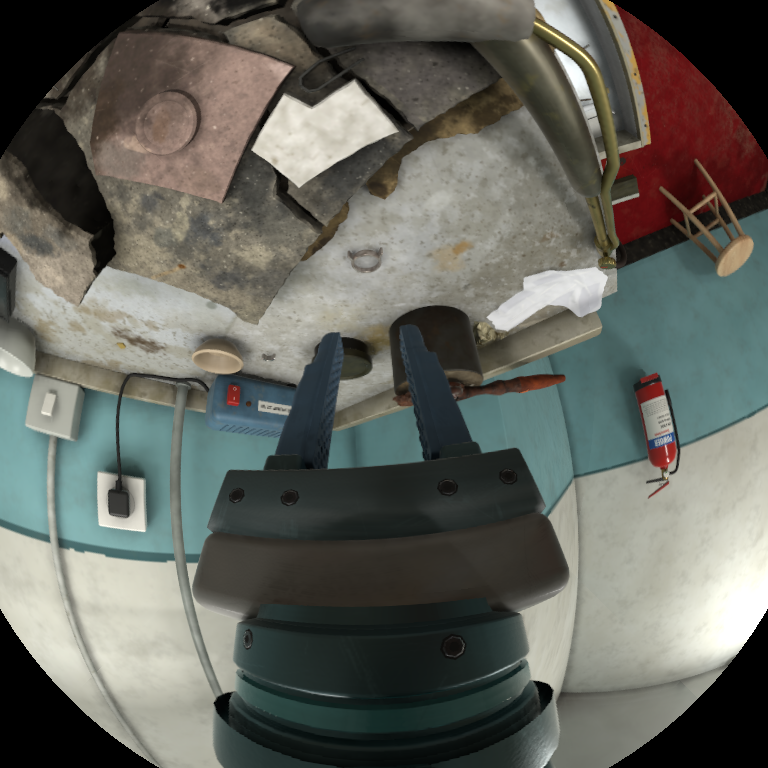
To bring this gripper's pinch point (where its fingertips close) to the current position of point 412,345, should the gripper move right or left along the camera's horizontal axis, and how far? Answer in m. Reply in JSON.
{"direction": "right", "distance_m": 0.023}

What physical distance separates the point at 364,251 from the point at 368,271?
0.019 meters

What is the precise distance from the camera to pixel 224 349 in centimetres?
23.7

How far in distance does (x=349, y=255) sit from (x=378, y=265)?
23 millimetres

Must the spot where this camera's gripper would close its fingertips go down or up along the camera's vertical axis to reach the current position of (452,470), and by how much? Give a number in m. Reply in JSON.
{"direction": "down", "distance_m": 0.048}

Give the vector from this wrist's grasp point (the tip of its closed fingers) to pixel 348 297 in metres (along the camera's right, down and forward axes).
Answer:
(-0.022, -0.046, 0.051)

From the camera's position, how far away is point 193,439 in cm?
38.3

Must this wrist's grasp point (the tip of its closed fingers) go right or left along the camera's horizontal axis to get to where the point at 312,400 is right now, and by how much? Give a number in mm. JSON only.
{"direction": "left", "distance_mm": 20}

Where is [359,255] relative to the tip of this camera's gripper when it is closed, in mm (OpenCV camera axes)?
(-8, -59, 0)

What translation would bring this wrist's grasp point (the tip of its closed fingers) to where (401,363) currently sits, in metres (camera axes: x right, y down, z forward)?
(0.024, 0.009, 0.071)

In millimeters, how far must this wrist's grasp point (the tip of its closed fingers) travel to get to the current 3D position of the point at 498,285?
131

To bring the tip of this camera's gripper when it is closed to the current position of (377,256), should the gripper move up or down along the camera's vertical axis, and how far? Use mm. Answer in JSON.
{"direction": "up", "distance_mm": 60}

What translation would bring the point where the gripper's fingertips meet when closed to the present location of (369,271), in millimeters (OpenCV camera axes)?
(-3, -55, 18)

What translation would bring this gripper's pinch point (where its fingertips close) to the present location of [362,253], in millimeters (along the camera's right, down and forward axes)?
(-6, -61, 0)

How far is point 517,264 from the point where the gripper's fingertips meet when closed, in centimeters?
13.6

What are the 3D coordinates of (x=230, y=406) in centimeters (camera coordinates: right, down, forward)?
(-19.4, 2.8, 30.1)

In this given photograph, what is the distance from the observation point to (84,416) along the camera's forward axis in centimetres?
23.6

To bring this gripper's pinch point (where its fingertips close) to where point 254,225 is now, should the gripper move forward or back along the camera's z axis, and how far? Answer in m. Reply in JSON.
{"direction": "back", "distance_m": 0.063}

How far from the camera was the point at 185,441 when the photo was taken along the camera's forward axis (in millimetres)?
371

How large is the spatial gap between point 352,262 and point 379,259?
0.019 metres
